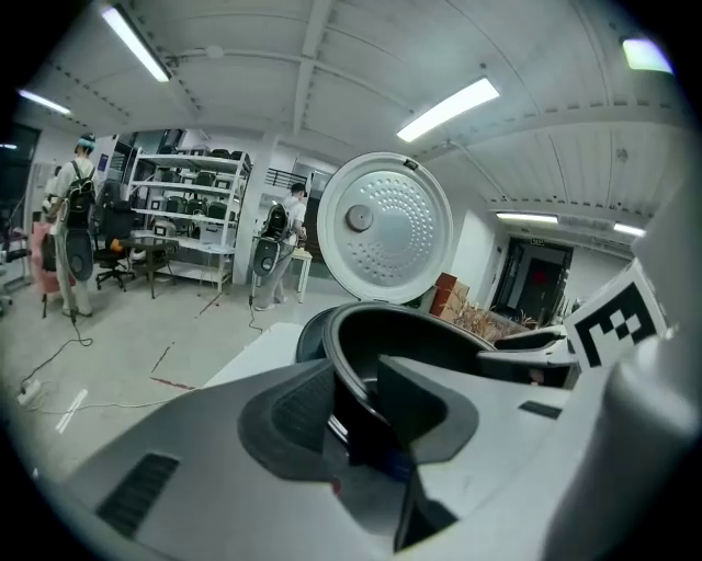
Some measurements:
Along the camera's viewing axis, the point at column 214, row 181 is 1.74 m out.
Depth-wise, of the point at column 491, row 240 and the point at column 432, row 155, the nearer is the point at column 432, row 155.
Relative to the point at column 473, row 264, the point at column 505, row 253 is further back by 0.50 m.
The depth of the point at column 472, row 187 is 2.69 m.
The point at column 432, row 155 and the point at column 472, row 187 sit about 1.34 m from each other.
Seen from the camera, the point at column 376, row 139 lies at a depth of 2.25 m.
